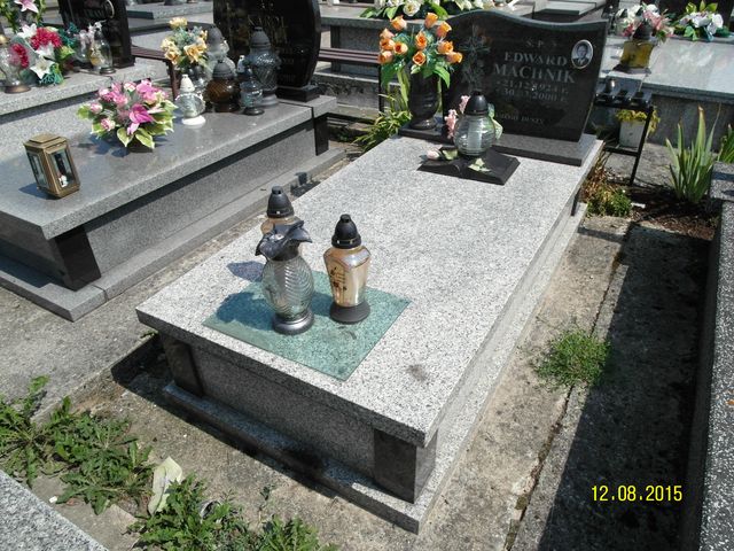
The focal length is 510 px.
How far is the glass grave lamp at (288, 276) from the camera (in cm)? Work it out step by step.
Edges: (277, 224), (299, 333)
True size ≈ 30.5 cm
Size in the image = √((299 - 277)² + (333 - 224)²) = 111 px
Distance from the camera = focal length × true size / size in the image = 510 × 30.5 / 111 = 140.1 cm
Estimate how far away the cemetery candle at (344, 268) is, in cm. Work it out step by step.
Edges: (347, 213), (347, 324)
True size ≈ 31.0 cm
Size in the image = 324 - 213 = 111 px
Distance from the camera = focal length × true size / size in the image = 510 × 31.0 / 111 = 142.4 cm
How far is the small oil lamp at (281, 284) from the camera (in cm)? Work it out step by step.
Edges: (278, 224), (300, 332)
True size ≈ 30.3 cm
Size in the image = √((300 - 278)² + (332 - 224)²) = 110 px
Distance from the camera = focal length × true size / size in the image = 510 × 30.3 / 110 = 140.5 cm
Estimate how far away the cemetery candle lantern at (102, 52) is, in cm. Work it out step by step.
Edges: (95, 23), (107, 74)
True size ≈ 37.0 cm
Size in the image = √((107 - 95)² + (74 - 23)²) = 52 px
Distance from the camera = focal length × true size / size in the image = 510 × 37.0 / 52 = 362.9 cm
